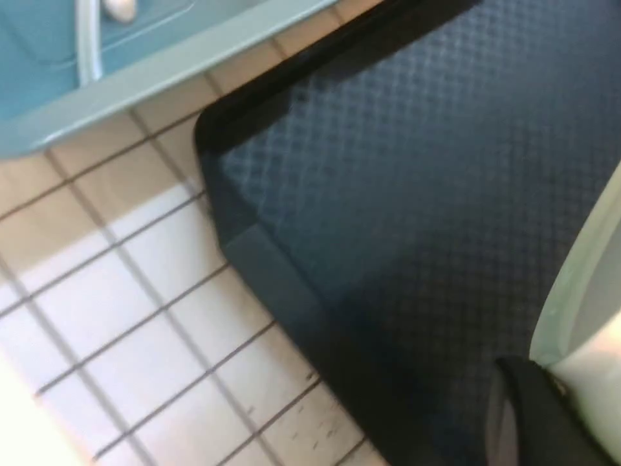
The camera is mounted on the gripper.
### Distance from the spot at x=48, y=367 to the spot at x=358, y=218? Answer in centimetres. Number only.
17.4

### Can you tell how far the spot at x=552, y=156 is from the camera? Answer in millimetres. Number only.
389

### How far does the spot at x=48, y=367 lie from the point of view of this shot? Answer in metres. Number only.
0.272

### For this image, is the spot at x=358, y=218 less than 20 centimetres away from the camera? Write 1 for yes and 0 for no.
0

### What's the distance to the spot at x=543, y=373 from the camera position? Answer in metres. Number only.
0.100

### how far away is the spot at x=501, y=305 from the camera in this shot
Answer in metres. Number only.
0.349

